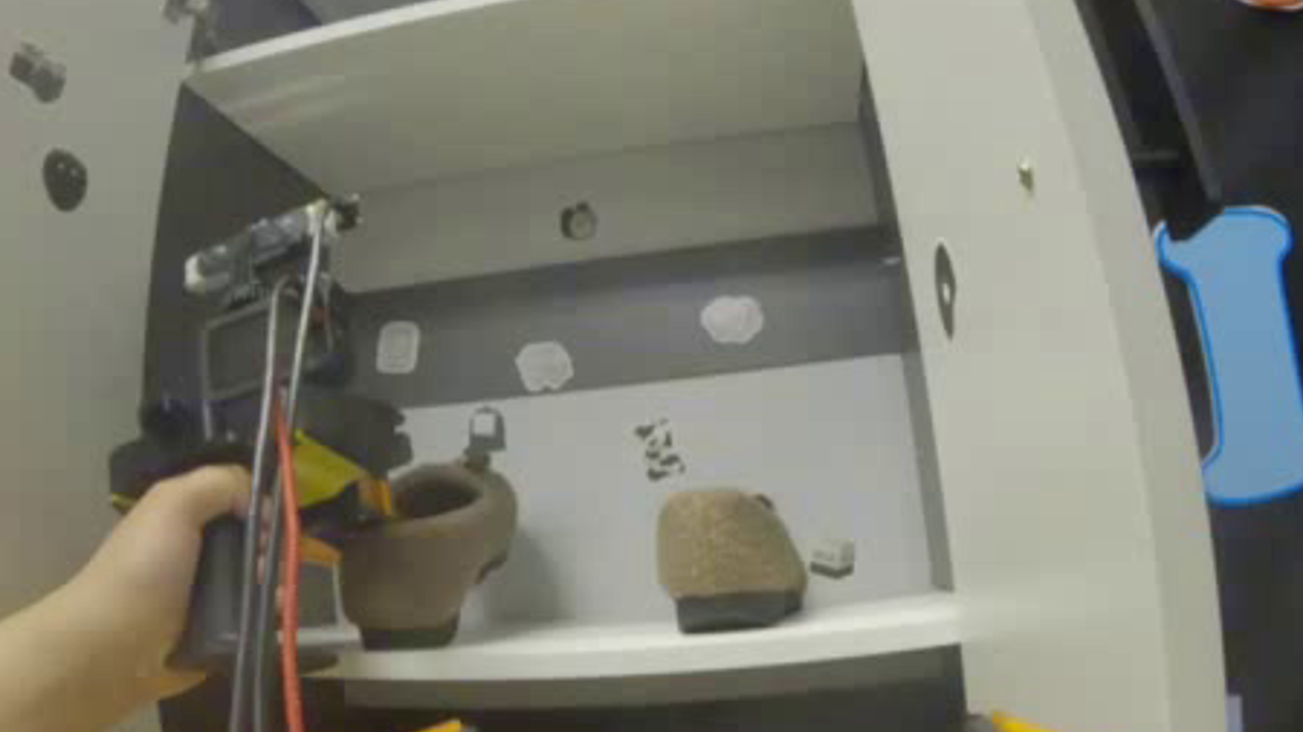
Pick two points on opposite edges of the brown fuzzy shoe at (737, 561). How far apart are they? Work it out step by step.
Actual size: about 7.7 cm
Edges: (658, 561), (800, 561)
Apparent size = 800 - 658 = 142 px
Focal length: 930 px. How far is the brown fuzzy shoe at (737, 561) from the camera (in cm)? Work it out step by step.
Depth = focal length * actual size / apparent size = 930 * 7.7 / 142 = 50.4 cm
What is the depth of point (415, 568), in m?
0.488
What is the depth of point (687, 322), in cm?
77.1
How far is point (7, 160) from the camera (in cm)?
38.1
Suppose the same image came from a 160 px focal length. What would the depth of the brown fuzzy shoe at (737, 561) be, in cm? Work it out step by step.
Depth = focal length * actual size / apparent size = 160 * 7.7 / 142 = 8.7 cm
